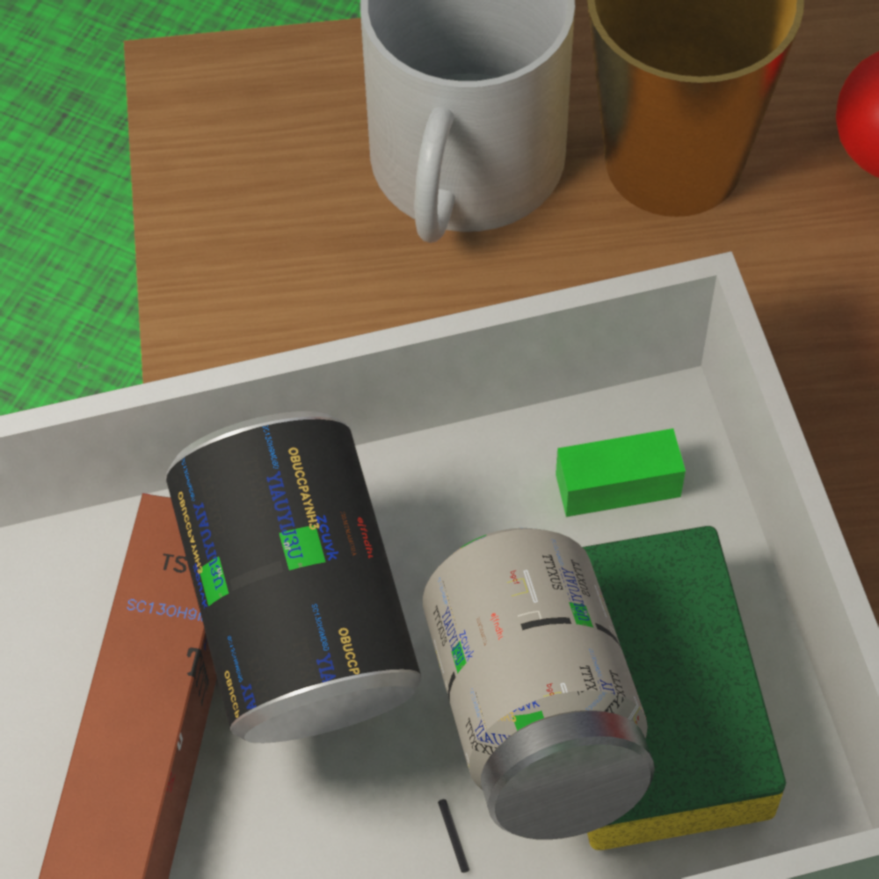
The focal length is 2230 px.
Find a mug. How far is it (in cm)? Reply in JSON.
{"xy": [471, 122], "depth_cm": 95.0}
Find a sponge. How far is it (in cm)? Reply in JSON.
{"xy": [688, 688], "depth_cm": 86.4}
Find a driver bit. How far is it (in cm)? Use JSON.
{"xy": [454, 836], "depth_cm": 87.3}
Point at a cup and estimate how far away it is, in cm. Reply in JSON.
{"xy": [686, 119], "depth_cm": 94.4}
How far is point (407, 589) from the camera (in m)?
0.929
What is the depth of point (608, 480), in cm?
92.6
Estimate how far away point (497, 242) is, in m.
1.018
